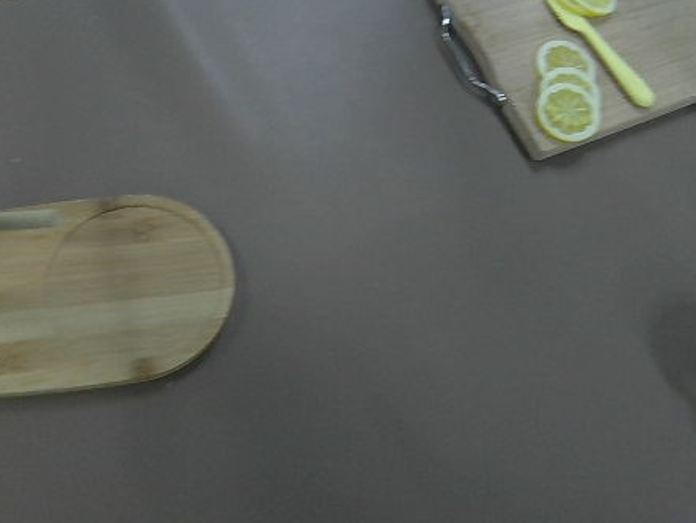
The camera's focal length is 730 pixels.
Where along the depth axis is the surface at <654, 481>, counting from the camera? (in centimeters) 54.3 centimeters
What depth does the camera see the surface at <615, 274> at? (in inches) 23.9 inches
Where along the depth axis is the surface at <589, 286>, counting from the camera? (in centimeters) 59.8 centimeters
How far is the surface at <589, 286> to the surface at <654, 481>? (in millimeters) 154 millimeters
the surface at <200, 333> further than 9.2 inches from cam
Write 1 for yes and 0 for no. 1
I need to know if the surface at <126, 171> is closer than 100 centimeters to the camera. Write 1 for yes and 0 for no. 1
